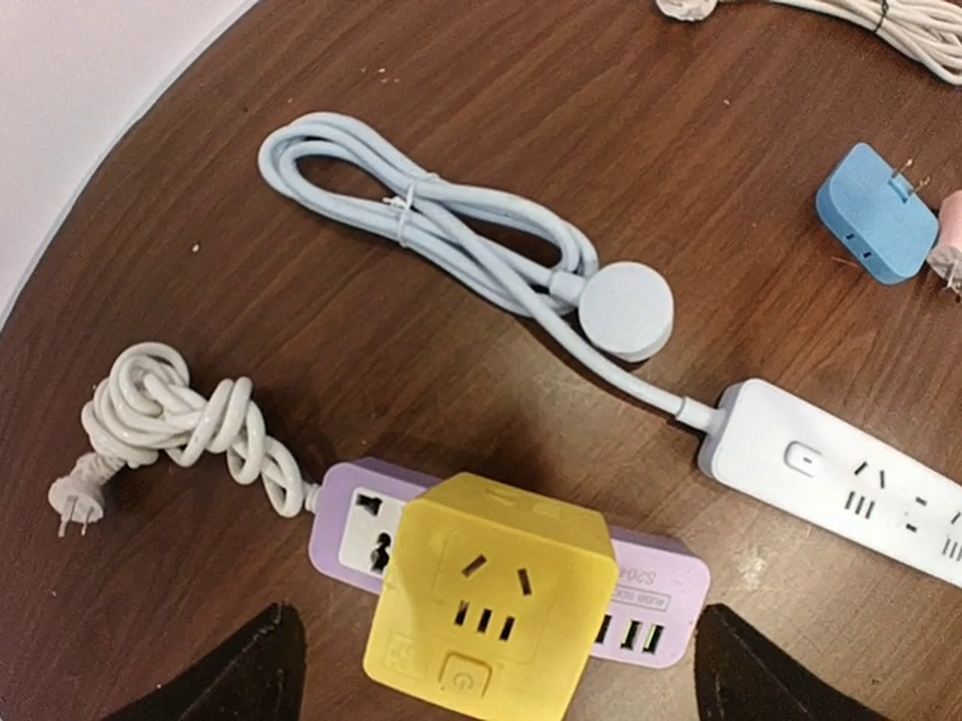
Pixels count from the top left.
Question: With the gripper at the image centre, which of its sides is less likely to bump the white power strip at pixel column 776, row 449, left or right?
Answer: left

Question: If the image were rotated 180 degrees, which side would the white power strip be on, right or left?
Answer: left

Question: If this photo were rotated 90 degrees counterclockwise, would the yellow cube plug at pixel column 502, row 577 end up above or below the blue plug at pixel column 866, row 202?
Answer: below

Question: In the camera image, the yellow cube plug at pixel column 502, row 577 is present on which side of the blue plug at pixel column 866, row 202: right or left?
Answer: left

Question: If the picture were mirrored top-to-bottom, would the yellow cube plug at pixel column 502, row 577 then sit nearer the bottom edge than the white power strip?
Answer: no

